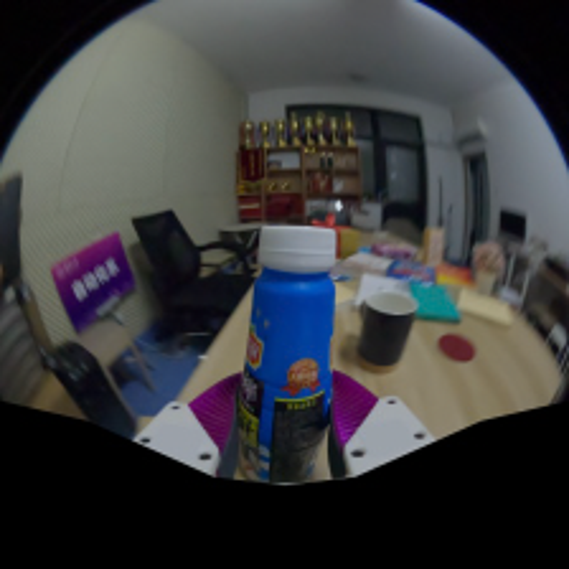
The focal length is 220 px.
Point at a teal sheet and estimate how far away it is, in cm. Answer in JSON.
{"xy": [435, 303], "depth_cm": 46.2}
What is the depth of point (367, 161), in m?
2.887
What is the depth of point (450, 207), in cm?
290.8
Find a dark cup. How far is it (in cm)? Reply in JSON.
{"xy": [384, 326], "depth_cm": 27.7}
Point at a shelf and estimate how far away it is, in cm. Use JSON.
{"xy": [301, 158], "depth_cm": 277.9}
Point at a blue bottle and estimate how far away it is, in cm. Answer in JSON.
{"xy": [293, 344], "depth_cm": 8.5}
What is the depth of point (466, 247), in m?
3.040
